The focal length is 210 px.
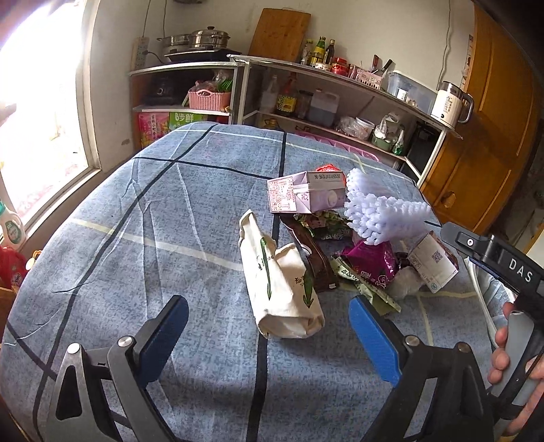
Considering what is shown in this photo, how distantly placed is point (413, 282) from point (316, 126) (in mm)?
1163

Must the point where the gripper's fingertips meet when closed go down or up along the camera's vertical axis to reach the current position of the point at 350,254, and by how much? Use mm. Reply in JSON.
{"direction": "up", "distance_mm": 21}

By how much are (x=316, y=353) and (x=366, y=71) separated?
1.393 metres

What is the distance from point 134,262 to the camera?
15.7 cm

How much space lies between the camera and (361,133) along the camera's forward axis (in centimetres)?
104.1

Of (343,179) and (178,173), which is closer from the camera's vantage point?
(343,179)

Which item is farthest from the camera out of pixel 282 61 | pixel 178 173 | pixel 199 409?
pixel 282 61

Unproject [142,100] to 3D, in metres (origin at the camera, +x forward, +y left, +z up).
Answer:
(0.916, 0.796, 0.863)

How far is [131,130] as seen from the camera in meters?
0.991

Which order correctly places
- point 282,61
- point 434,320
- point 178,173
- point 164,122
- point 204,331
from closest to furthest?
point 204,331, point 434,320, point 178,173, point 282,61, point 164,122

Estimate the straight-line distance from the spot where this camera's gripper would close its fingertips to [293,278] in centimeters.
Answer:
3.6

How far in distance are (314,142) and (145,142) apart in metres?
1.234

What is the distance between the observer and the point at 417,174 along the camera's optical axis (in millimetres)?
913

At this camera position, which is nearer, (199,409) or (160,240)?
(199,409)

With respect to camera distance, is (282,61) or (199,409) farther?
(282,61)

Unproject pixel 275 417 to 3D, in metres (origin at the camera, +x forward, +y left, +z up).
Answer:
(0.095, -0.003, -0.112)

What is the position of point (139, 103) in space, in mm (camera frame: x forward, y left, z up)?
(920, 819, 850)

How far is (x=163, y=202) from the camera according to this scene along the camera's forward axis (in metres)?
0.214

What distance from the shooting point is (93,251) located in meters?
0.151

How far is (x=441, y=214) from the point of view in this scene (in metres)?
1.056

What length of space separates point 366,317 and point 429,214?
0.157 metres

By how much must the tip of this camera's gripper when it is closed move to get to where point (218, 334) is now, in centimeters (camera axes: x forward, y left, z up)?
(0.5, 3.7, -3.4)

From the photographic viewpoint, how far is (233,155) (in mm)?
324

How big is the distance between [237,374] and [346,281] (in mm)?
128

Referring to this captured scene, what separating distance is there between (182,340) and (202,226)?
11.3 cm

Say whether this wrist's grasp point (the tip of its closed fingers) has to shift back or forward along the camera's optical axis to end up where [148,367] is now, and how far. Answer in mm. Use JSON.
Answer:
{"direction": "back", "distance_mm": 73}

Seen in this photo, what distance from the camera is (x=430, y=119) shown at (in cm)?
65.4
